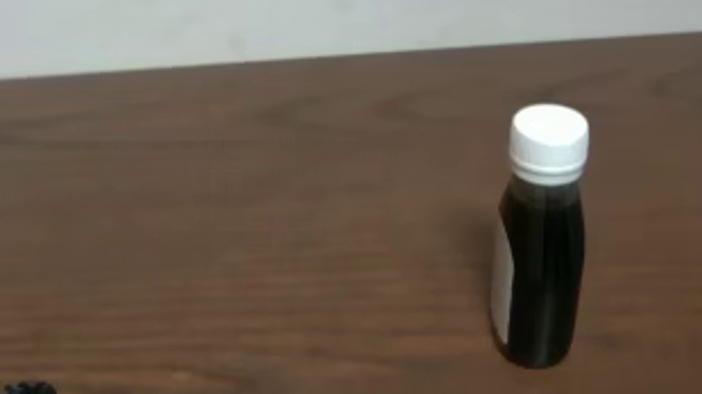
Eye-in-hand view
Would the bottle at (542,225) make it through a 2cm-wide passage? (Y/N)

N.

